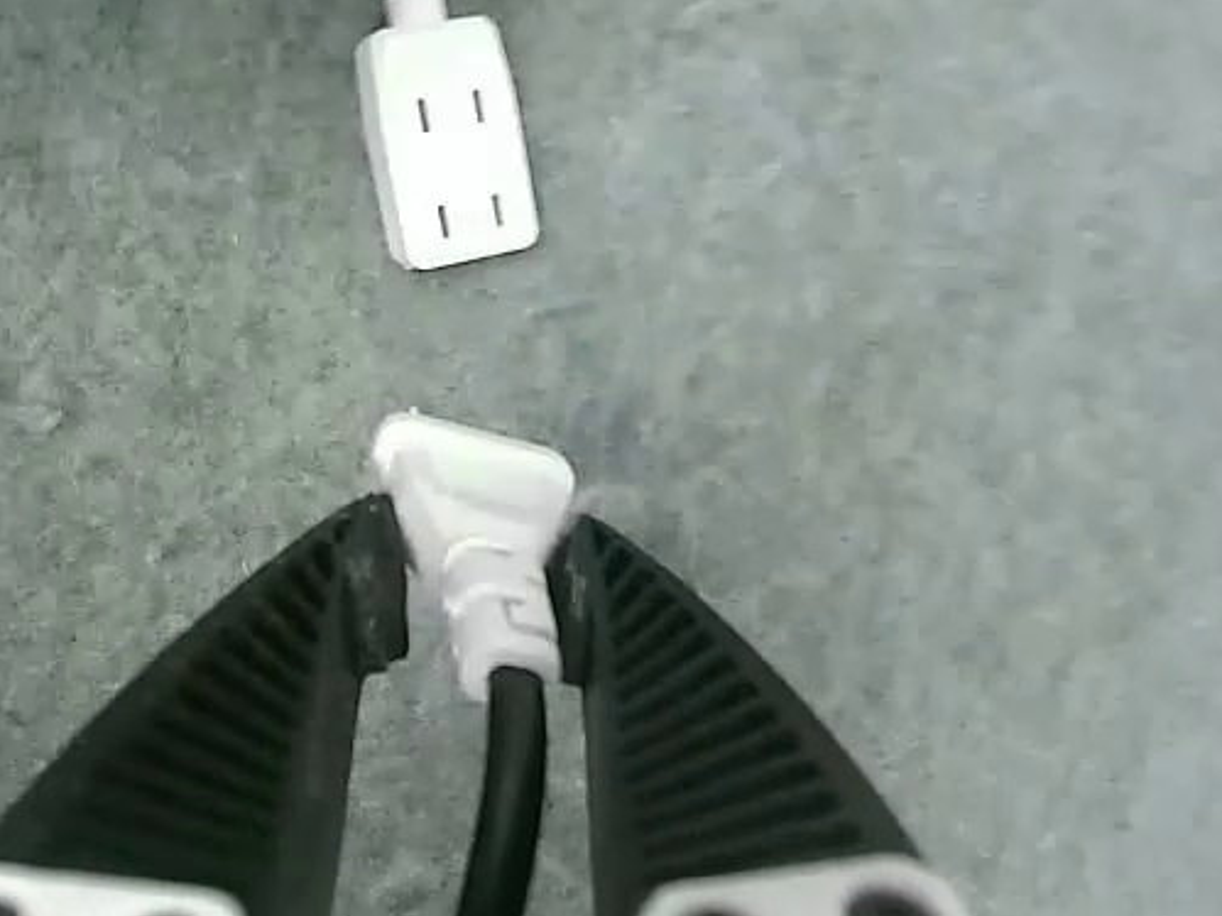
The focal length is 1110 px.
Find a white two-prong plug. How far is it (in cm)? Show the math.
Location: (476, 495)
Endpoints: (416, 568), (572, 509)
Size in pixels = √((572 - 416)² + (568 - 509)²) = 167 px
Real size ≈ 2.0 cm
Depth = focal length · real size / size in pixels = 1110 · 2.0 / 167 = 13.3 cm
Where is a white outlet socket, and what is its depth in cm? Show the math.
Location: (449, 145)
Endpoints: (367, 140), (518, 109)
Size in pixels = √((518 - 367)² + (140 - 109)²) = 154 px
Real size ≈ 3.6 cm
Depth = focal length · real size / size in pixels = 1110 · 3.6 / 154 = 25.9 cm
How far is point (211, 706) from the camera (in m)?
0.096
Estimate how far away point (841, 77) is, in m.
0.289
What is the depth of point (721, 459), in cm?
29.7
